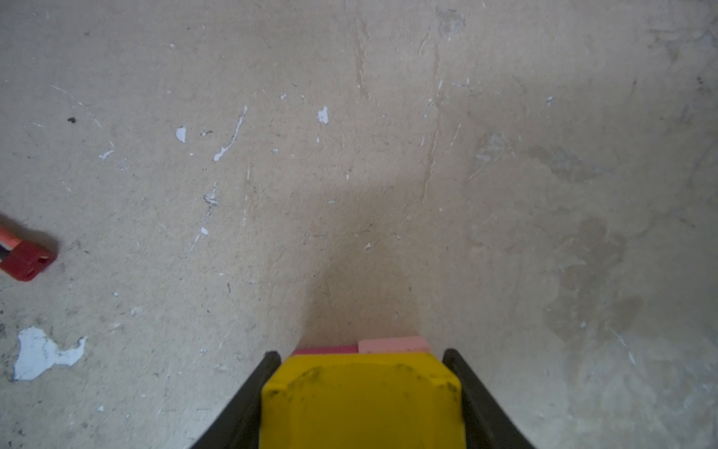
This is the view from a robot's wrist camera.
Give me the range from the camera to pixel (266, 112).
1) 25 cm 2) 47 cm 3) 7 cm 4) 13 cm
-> 4
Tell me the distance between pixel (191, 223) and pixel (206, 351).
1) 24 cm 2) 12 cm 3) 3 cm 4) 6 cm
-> 4
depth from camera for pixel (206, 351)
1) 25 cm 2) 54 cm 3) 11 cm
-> 3
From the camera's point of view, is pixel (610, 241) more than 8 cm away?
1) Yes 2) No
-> 1
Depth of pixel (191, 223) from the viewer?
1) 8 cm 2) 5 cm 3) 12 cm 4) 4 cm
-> 3
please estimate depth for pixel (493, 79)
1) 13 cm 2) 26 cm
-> 1
